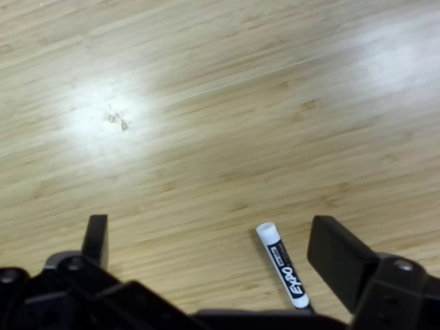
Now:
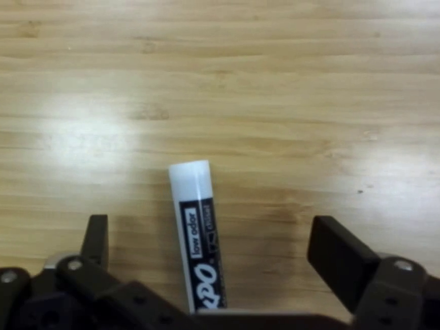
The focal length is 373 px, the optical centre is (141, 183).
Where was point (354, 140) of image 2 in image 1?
[331, 190]
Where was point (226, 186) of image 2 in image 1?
[279, 225]
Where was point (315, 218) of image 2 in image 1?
on the gripper
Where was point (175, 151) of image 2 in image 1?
[252, 218]
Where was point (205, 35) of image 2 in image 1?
[250, 164]
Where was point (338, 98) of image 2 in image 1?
[319, 174]
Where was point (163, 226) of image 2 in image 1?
[256, 250]
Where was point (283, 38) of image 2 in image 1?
[287, 156]
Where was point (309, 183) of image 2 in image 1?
[316, 213]
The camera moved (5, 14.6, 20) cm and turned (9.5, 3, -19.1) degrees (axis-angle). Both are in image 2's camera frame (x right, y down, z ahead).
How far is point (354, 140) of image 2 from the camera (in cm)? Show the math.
Same point in image 1: (331, 190)
Lens distortion: small
Without the rotation = (331, 190) rotated by (-9.5, -3, 19.1) degrees = (290, 310)
Shift in y = 310 - 140 = 170 px
Pixels from centre = 310 - 183 = 127 px
Depth = (focal length * move down - pixels from centre * move ahead) / shift = (373 * 14.6 - 127 * 20) / 170 = (5445.8 - 2540) / 170 = 2905.8 / 170 = 17.1 cm
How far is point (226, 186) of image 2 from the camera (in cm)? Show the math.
Same point in image 1: (279, 225)
Lens distortion: small
Without the rotation = (279, 225) rotated by (-9.5, -3, 19.1) degrees = (231, 329)
Shift in y = 329 - 186 = 143 px
Pixels from centre = 329 - 183 = 146 px
Depth = (focal length * move down - pixels from centre * move ahead) / shift = (373 * 14.6 - 146 * 20) / 143 = (5445.8 - 2920) / 143 = 2525.8 / 143 = 17.7 cm
